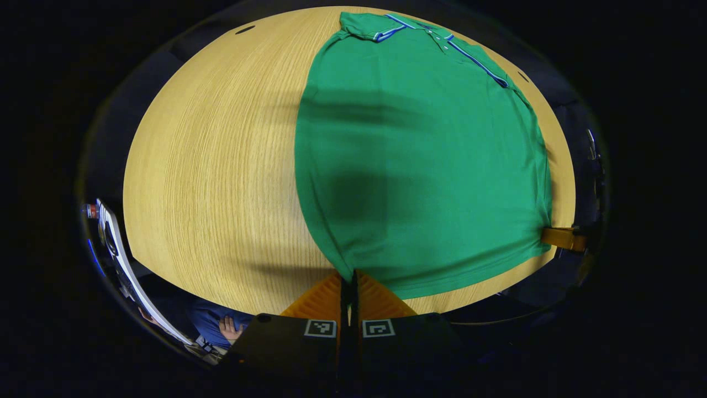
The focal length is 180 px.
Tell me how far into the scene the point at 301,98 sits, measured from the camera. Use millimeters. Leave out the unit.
130
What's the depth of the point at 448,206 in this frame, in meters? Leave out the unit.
0.142
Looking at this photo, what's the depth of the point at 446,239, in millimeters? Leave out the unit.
143
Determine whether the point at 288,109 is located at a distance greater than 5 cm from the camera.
Yes.
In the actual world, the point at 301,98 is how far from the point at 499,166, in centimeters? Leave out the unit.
22.5
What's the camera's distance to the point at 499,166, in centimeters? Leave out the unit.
14.7
